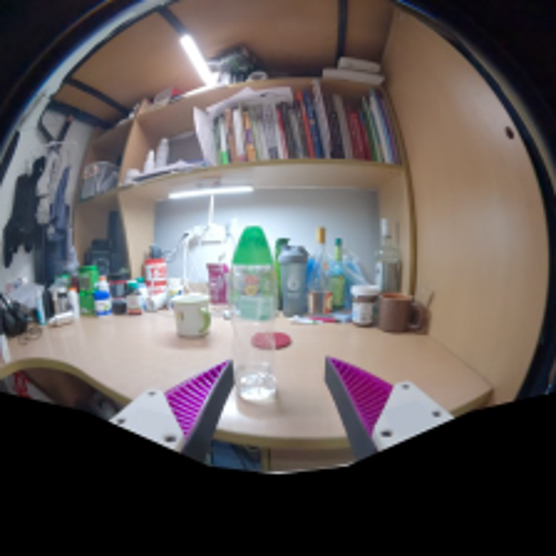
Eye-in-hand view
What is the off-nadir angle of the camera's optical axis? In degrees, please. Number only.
84
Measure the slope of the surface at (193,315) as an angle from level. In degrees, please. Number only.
86
